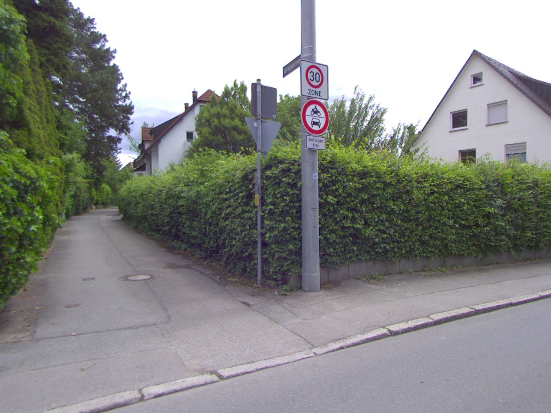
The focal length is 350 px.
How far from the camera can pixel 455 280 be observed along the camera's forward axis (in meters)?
7.09

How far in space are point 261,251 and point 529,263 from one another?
7.75 meters

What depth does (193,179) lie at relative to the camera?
33.4ft

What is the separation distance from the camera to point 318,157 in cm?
666

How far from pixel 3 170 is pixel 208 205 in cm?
470

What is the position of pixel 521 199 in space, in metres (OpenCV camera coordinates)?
(6.91, -0.18, 9.95)

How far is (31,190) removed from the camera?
4346 mm

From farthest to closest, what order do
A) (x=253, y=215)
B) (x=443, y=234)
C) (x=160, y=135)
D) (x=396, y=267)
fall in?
1. (x=160, y=135)
2. (x=443, y=234)
3. (x=396, y=267)
4. (x=253, y=215)

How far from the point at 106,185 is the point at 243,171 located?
53985 millimetres

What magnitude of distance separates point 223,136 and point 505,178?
21746 millimetres

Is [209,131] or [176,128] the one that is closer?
[209,131]

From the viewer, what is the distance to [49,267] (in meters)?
7.77

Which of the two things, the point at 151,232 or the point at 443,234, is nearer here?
the point at 443,234

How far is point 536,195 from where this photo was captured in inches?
417

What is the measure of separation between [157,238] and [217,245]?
5760 mm

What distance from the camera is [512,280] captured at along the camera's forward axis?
7.45 m

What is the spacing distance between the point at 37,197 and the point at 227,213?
363 centimetres

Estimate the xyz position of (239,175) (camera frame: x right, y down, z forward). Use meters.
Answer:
(-0.75, -0.60, 7.13)

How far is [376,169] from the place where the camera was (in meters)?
7.18

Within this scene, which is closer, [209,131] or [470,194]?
[470,194]

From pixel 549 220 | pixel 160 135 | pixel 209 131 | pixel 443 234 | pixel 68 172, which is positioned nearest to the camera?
pixel 443 234

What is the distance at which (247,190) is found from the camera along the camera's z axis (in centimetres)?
699

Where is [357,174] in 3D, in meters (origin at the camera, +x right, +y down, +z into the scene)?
(1.66, -0.62, 7.04)
